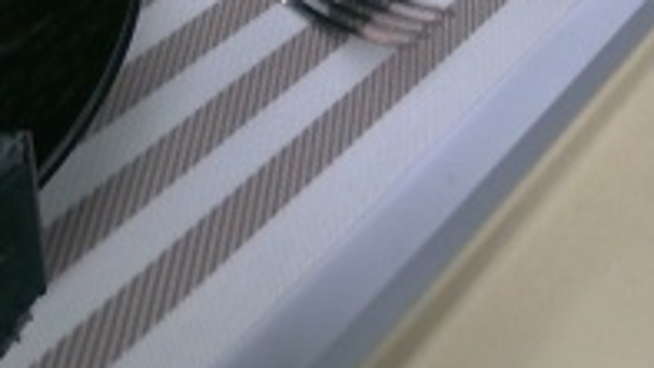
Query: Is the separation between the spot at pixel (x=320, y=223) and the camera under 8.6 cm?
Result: No
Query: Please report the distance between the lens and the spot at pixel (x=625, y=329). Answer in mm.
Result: 171 mm
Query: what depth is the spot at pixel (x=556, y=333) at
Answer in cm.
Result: 16.9 cm
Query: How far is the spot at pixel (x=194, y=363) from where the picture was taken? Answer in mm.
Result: 155 mm
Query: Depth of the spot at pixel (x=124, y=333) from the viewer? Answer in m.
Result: 0.156 m
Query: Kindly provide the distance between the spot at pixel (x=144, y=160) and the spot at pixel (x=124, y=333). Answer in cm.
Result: 4.1 cm
